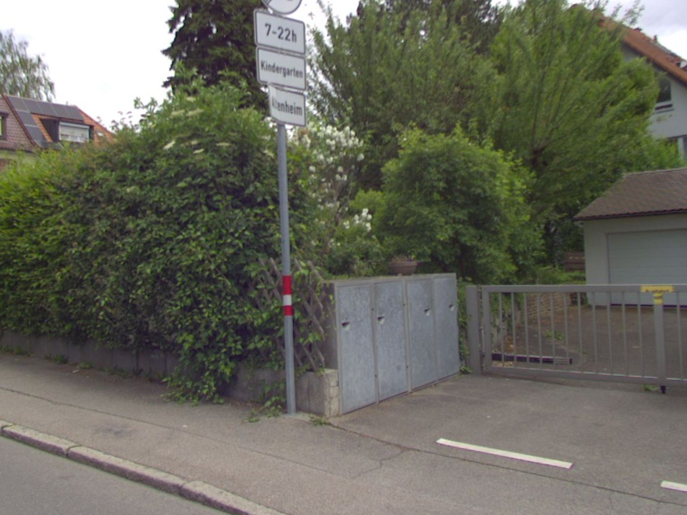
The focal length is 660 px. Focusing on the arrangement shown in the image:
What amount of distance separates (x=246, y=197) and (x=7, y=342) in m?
4.98

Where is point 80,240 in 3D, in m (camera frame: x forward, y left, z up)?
(7.50, 3.14, 0.20)

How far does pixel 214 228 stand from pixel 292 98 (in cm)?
146

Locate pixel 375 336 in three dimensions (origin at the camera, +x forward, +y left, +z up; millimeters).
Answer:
(6627, -299, -760)

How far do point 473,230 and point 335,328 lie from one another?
164 inches

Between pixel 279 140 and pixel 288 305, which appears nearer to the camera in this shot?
pixel 288 305

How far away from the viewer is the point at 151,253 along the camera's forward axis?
22.1ft

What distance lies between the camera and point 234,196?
639 centimetres

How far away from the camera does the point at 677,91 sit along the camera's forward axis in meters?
29.9

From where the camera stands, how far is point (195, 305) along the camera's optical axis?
6531 mm

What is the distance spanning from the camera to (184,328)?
6641 millimetres

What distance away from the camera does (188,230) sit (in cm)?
652

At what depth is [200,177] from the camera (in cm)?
664

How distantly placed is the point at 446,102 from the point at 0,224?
9.61 metres

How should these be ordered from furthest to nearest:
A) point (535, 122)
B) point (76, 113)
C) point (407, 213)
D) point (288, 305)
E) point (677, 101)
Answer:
point (76, 113) > point (677, 101) > point (535, 122) > point (407, 213) > point (288, 305)

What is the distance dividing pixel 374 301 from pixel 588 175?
11856 mm

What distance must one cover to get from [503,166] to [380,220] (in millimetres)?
1861

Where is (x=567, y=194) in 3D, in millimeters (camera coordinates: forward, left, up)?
(15023, -4782, 1335)

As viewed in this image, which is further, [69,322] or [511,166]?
[511,166]

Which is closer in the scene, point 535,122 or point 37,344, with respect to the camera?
point 37,344

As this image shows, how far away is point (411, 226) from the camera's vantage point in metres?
9.72

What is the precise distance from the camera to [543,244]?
1271 centimetres

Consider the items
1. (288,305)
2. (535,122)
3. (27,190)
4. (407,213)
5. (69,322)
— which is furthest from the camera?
(535,122)
